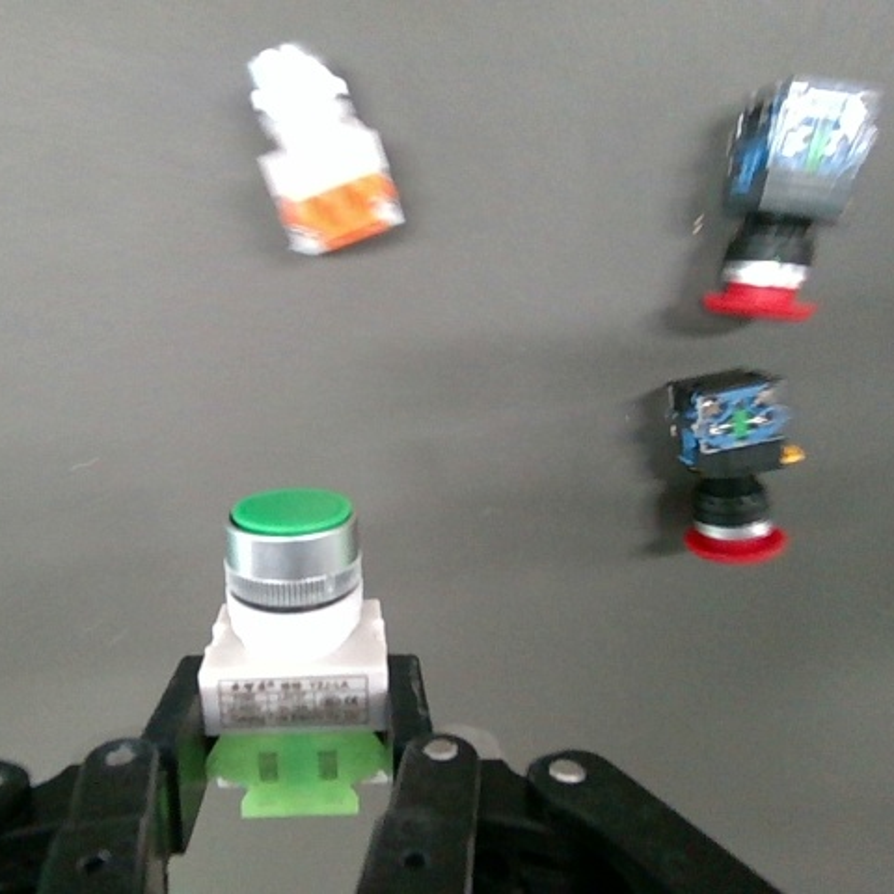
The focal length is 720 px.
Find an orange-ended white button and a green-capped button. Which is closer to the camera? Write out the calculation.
Orange-ended white button: at (321, 159), depth ≈ 24.9 cm
Green-capped button: at (295, 615), depth ≈ 13.7 cm
Depths: 13.7 < 24.9
Answer: green-capped button
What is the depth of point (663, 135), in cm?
27.3
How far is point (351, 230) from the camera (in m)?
0.257
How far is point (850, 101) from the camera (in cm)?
24.6
